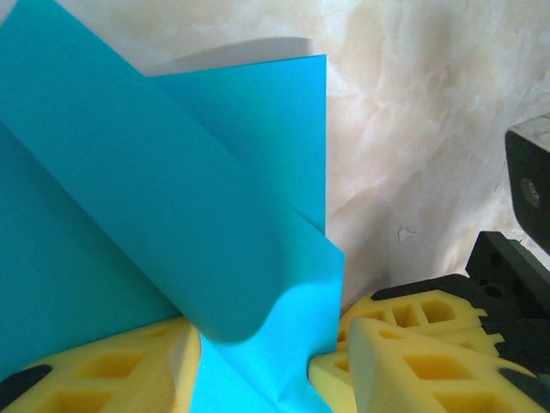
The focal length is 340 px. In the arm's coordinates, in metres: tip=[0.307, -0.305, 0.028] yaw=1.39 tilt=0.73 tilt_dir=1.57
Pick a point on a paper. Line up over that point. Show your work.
Paper: at (237, 260)
Spot straight below the gripper: (262, 325)
Offset right in the picture ≈ -0.007 m
Offset up in the picture ≈ 0.023 m
Picture right, in the arm's axes = (cos(yaw), sin(yaw)) = (cos(1.39), sin(1.39)) = (0.180, 0.984)
Picture up, in the arm's axes = (-sin(yaw), cos(yaw)) = (-0.984, 0.180)
Move = offset right * picture right + offset up * picture up = -0.007 * (0.180, 0.984) + 0.023 * (-0.984, 0.180) = (-0.024, -0.003) m
New position = tip + move = (0.307, -0.305) + (-0.024, -0.003) = (0.283, -0.308) m
Distance to move = sqrt((-0.024)^2 + (-0.003)^2) = 0.024 m
Lined up before the move (within 0.02 m)? 0.024 >= 0.02, so no
